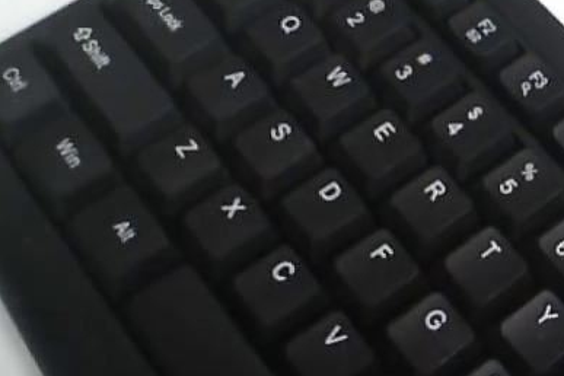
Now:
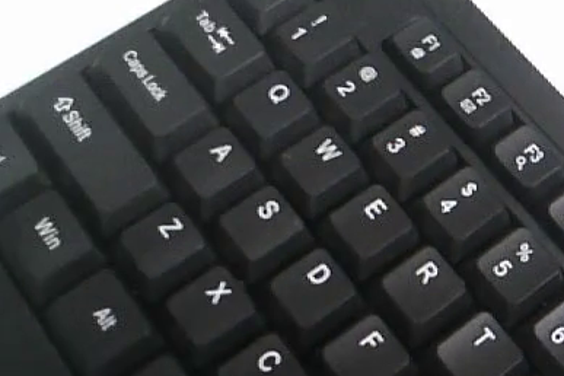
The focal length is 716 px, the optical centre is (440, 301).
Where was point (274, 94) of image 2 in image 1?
[286, 24]
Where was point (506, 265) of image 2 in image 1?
[511, 184]
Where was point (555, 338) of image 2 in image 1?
[560, 251]
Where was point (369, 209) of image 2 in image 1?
[378, 131]
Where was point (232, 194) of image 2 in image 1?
[245, 118]
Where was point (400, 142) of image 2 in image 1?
[408, 69]
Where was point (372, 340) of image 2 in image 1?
[382, 252]
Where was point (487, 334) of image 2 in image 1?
[493, 247]
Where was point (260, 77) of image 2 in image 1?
[271, 9]
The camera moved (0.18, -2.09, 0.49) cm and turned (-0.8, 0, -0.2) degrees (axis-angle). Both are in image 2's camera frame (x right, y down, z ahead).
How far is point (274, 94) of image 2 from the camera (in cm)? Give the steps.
In image 1: (286, 24)
Lens distortion: small
Corrected for the turn = (286, 24) rotated by (0.8, 0, 0.2) degrees = (286, 12)
Disparity in y = 12 - 94 = -82 px
Pixels from centre = 12 - 301 = -289 px
Depth = (focal length * move down - pixels from centre * move ahead) / disparity = (716 * (-2.09) - (-289) * 0.49) / (-82) = (-1496.44 - (-141.61)) / (-82) = -1354.83 / (-82) = 16.5 cm
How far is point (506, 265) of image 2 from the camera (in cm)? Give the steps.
In image 1: (511, 184)
Lens distortion: small
Corrected for the turn = (511, 184) rotated by (0.8, 0, 0.2) degrees = (512, 174)
Disparity in y = 174 - 265 = -91 px
Pixels from centre = 174 - 301 = -127 px
Depth = (focal length * move down - pixels from centre * move ahead) / disparity = (716 * (-2.09) - (-127) * 0.49) / (-91) = (-1496.44 - (-62.23)) / (-91) = -1434.21 / (-91) = 15.8 cm
